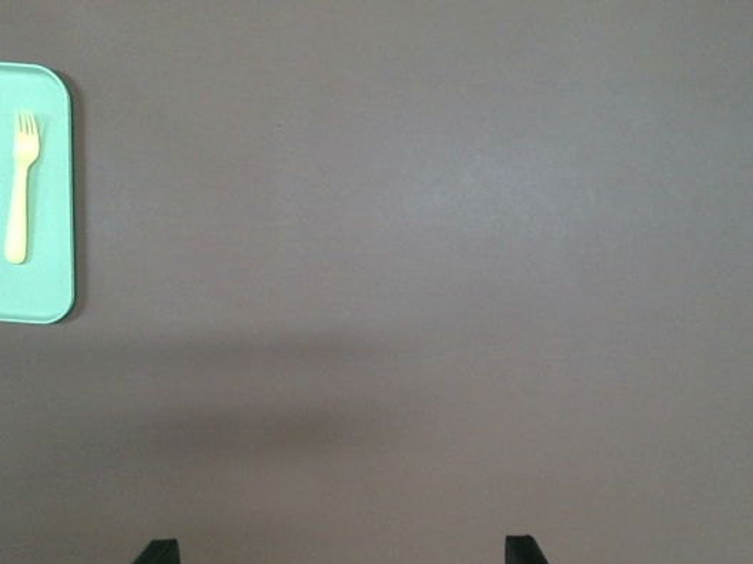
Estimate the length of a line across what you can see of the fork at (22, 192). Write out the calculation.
True size ≈ 15.7 cm
Opposite edges: (16, 264), (29, 113)
Size in pixels = sqrt((29 - 16)^2 + (264 - 113)^2) = 152 px
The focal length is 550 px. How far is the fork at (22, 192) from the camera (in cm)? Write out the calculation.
Depth = focal length * true size / size in pixels = 550 * 15.7 / 152 = 56.8 cm
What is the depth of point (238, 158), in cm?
56.9
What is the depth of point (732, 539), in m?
0.624
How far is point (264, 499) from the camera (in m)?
0.635
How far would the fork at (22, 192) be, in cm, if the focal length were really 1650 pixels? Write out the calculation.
Depth = focal length * true size / size in pixels = 1650 * 15.7 / 152 = 170.4 cm
